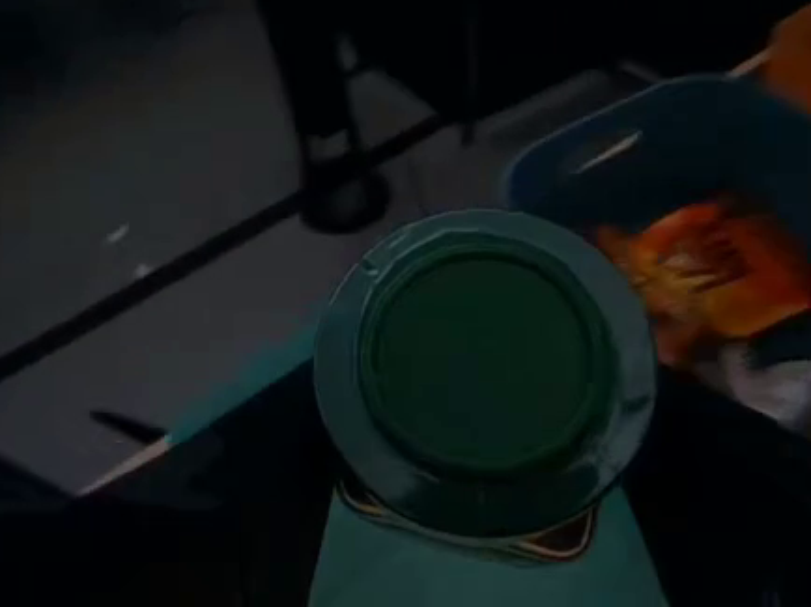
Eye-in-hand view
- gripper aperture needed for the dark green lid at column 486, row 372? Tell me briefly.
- It's about 32 mm across.
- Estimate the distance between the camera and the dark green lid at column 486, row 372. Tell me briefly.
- I'd estimate 78 mm.
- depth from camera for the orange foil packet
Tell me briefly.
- Roughly 265 mm.
